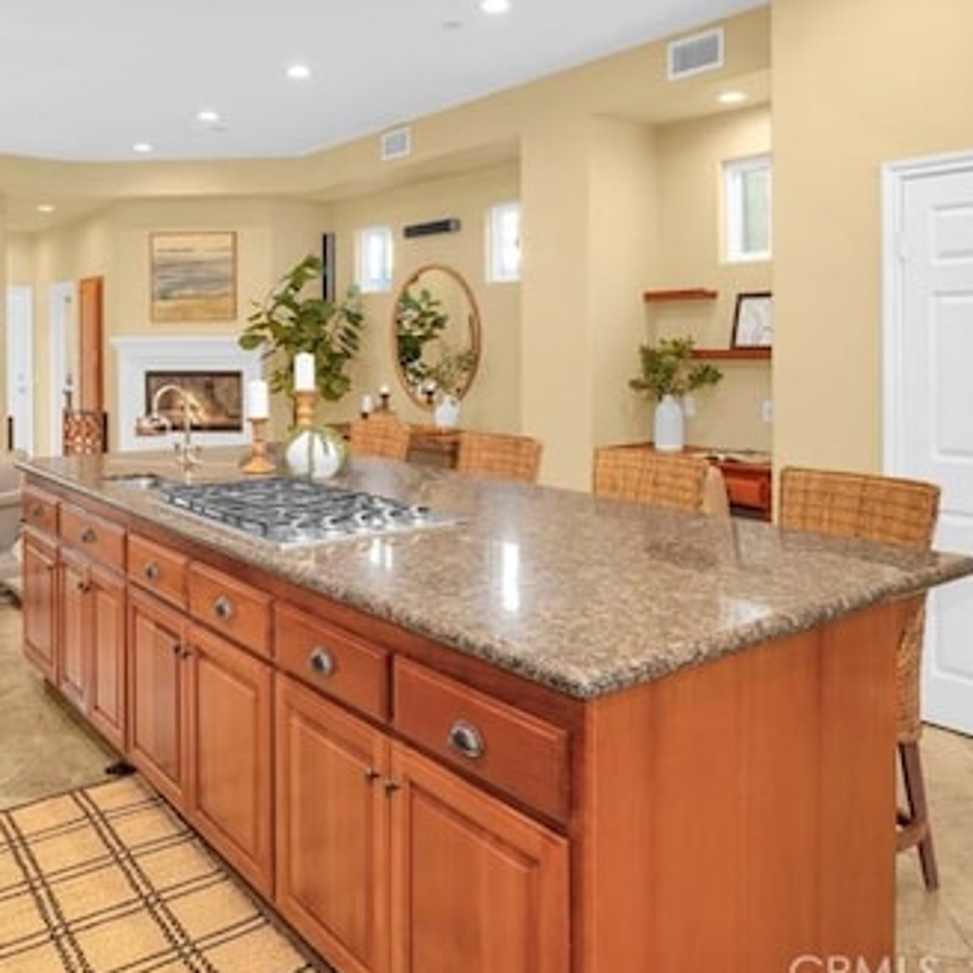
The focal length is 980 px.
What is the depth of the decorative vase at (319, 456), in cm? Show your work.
Edges: (283, 453), (347, 453)
Actual size ≈ 22.1 cm
Size in pixels = 347 − 283 = 64 px
Depth = focal length × actual size / size in pixels = 980 × 22.1 / 64 = 338.4 cm
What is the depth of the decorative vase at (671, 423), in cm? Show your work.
Edges: (669, 394), (668, 452)
Actual size ≈ 33.7 cm
Size in pixels = √((669 − 668)² + (452 − 394)²) = 58 px
Depth = focal length × actual size / size in pixels = 980 × 33.7 / 58 = 569.4 cm
